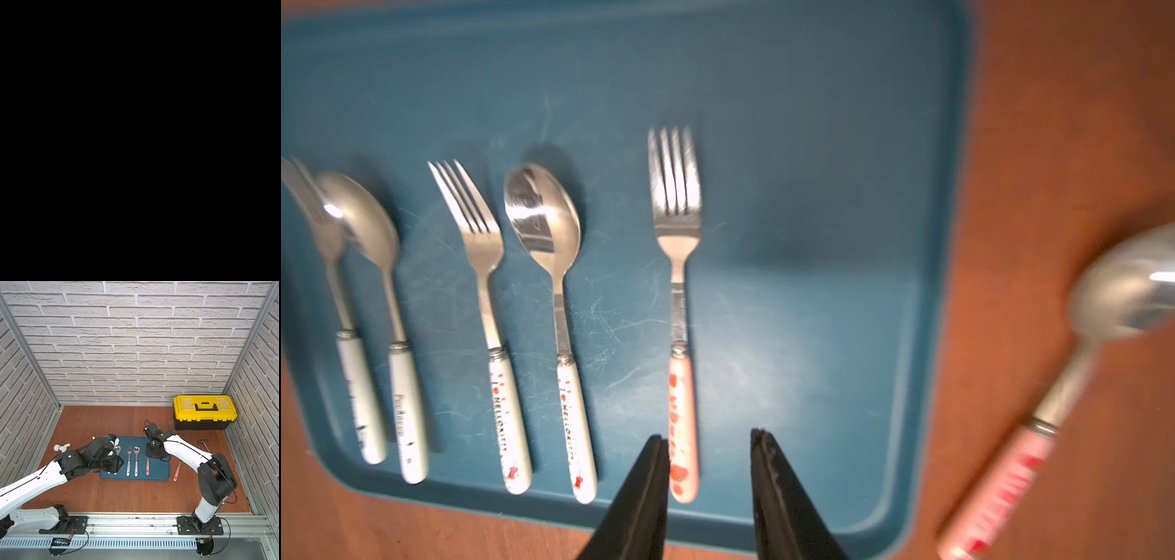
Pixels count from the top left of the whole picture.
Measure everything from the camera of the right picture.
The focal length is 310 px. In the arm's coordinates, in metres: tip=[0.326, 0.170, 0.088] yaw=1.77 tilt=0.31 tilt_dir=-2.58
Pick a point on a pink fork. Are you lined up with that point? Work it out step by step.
Pink fork: at (677, 271)
Going straight down, the gripper lands at: (731, 353)
Error right in the image: about -0.029 m
Error up in the image: about 0.040 m
Image right, in the arm's axes = (cos(yaw), sin(yaw)) = (cos(1.77), sin(1.77)) = (-0.198, 0.980)
Image up, in the arm's axes = (-sin(yaw), cos(yaw)) = (-0.980, -0.198)
Move = error right * image right + error up * image up = -0.029 * (-0.198, 0.980) + 0.040 * (-0.980, -0.198) = (-0.033, -0.036) m
Goal = tip + move = (0.326, 0.170) + (-0.033, -0.036) = (0.293, 0.134) m
Distance to move = sqrt((-0.033)^2 + (-0.036)^2) = 0.049 m
Lined up (within 0.02 m)? 0.049 >= 0.02, so no
